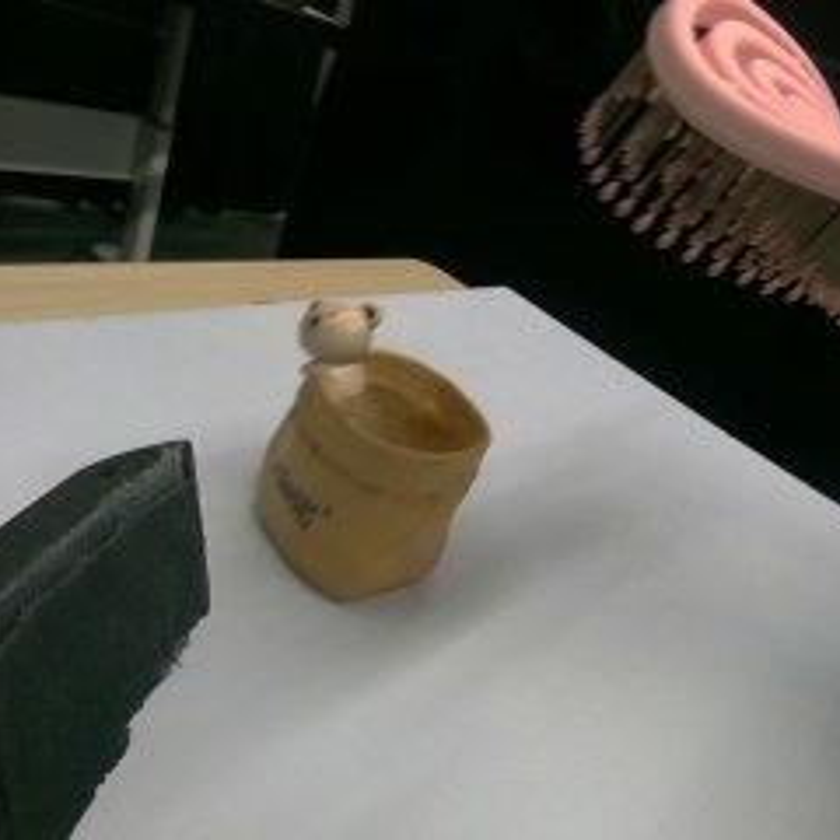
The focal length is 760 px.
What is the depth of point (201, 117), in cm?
206.5
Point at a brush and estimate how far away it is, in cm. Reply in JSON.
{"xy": [764, 141], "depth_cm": 11.6}
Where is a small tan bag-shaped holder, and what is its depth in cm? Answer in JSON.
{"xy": [372, 463], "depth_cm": 27.1}
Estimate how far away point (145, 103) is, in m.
1.676
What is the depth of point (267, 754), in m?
0.238
